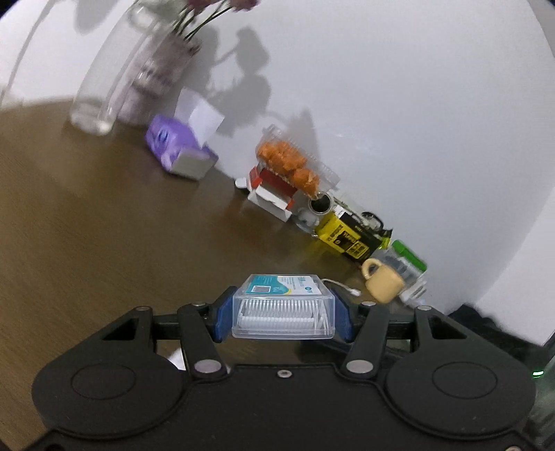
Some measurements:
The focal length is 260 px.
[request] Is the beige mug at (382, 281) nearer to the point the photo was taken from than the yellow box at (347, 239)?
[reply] Yes.
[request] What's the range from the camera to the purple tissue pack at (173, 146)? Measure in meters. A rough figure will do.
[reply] Roughly 0.42 meters.
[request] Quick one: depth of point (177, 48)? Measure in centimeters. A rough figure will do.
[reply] Roughly 43 centimeters.
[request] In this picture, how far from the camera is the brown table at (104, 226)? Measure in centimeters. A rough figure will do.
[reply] Roughly 22 centimeters.
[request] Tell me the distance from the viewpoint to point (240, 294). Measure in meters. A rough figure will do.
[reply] Roughly 0.13 meters.
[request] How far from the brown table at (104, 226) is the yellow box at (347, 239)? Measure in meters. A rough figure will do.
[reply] Roughly 0.67 meters.
